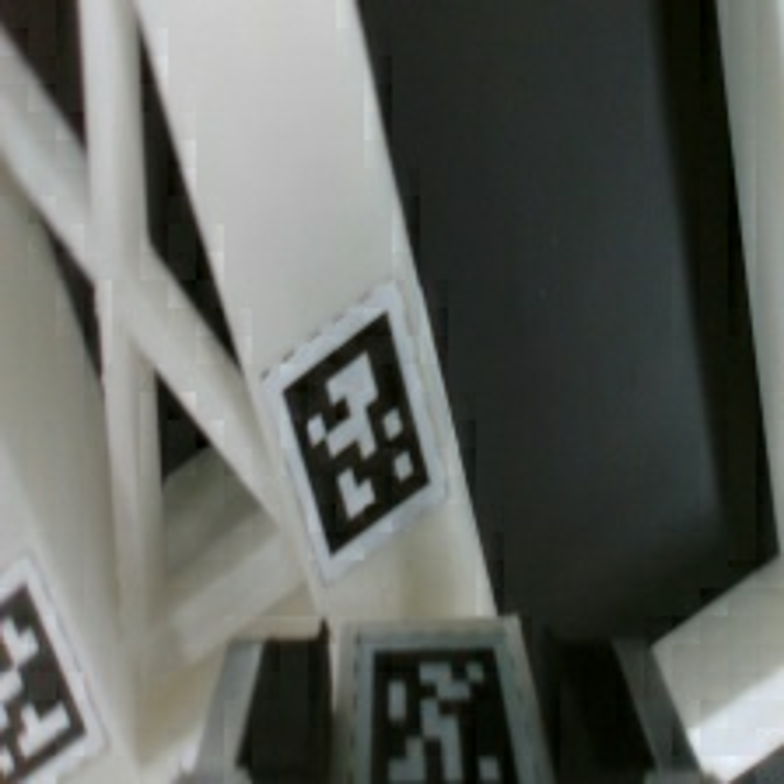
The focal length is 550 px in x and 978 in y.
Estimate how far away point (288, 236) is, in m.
0.092
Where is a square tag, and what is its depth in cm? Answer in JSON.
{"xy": [351, 421], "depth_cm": 9.9}
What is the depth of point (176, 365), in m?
0.105
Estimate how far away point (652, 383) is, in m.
0.209
